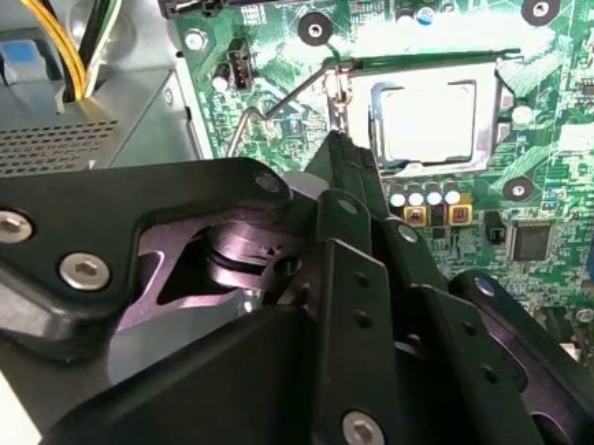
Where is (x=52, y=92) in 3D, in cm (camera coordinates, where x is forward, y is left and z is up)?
(21.3, 9.7, 5.2)

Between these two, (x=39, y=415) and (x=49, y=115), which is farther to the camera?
(x=49, y=115)

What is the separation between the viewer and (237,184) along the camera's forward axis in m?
0.108

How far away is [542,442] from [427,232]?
6.76 inches

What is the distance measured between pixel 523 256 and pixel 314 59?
0.430ft

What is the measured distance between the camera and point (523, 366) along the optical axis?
0.349ft

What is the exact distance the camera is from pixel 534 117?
0.661 feet

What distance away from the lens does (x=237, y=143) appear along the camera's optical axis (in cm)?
22.2

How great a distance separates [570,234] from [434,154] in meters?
0.079

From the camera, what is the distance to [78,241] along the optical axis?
0.248 ft

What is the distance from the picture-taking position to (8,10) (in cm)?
20.6

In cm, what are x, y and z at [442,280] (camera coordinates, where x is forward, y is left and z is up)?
(11.8, -3.2, -1.2)

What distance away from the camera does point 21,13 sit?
0.206 metres

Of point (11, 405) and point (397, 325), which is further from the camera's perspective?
point (397, 325)

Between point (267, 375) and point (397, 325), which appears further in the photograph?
point (397, 325)

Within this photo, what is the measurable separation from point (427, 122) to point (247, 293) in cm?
11.4

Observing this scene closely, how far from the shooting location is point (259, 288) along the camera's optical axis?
114 millimetres

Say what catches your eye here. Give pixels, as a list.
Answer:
- thin wire lever (285, 102)
